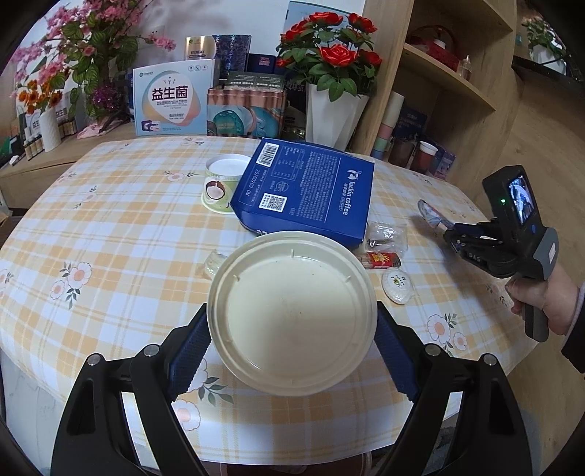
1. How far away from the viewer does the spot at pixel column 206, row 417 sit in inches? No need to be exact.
~5 inches
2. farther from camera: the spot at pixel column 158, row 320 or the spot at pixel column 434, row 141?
the spot at pixel column 434, row 141
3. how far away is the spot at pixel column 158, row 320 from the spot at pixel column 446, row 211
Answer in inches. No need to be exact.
~23 inches
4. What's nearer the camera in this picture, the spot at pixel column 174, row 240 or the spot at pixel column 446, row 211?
the spot at pixel column 174, row 240
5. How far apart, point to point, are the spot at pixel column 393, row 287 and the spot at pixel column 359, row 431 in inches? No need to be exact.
~6 inches
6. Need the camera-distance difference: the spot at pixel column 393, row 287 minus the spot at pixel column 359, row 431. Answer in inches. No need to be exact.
~4 inches
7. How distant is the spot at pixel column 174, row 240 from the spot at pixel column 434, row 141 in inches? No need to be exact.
~37 inches
